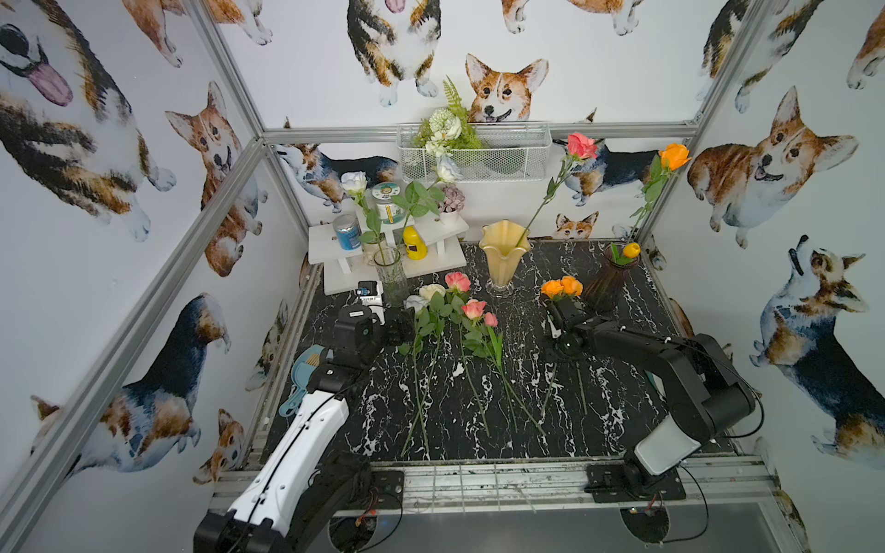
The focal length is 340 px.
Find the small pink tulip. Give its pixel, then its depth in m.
(492, 320), 0.995 m
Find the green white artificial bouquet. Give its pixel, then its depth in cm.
(449, 131), 79.0 cm
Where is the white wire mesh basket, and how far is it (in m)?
(508, 151), 0.863 m
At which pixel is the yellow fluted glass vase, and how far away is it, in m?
(504, 243), 1.018 m
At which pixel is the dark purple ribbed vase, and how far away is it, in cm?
(623, 256), 81.4 cm
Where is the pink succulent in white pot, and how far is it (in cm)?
(448, 210), 100.7 cm
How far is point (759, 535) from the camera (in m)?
0.714
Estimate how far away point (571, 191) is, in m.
1.130
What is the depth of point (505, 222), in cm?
99.4
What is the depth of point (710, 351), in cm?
49.7
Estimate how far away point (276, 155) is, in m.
0.990
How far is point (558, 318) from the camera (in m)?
0.786
